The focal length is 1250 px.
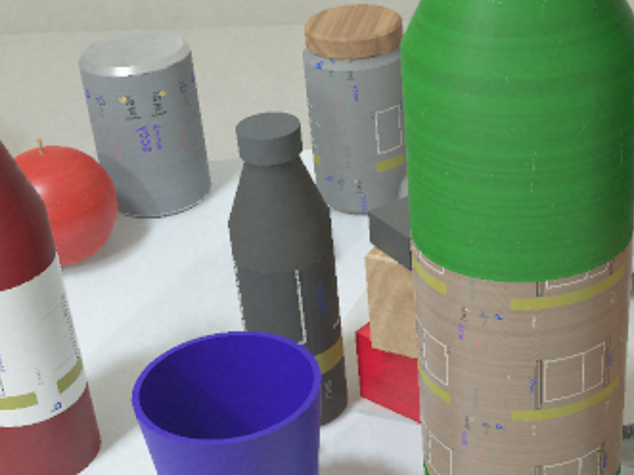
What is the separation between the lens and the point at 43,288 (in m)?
0.582

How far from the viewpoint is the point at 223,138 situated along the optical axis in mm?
2866

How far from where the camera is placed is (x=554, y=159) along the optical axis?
17.19 inches

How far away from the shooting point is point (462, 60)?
0.431 metres

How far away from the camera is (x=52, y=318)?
23.30 inches

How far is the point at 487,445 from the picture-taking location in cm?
50.4

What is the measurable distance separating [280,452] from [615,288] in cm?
14.5

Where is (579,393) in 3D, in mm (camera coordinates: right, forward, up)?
(104, 491, -62)

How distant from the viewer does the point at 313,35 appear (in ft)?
2.593

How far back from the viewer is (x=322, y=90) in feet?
2.623

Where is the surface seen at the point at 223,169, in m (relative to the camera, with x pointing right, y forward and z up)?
(-0.068, 0.920, 0.049)

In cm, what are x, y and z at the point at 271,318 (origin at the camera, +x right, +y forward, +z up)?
(-2.2, 60.8, -4.0)

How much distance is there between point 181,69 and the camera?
0.825 m

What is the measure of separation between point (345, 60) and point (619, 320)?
1.126ft
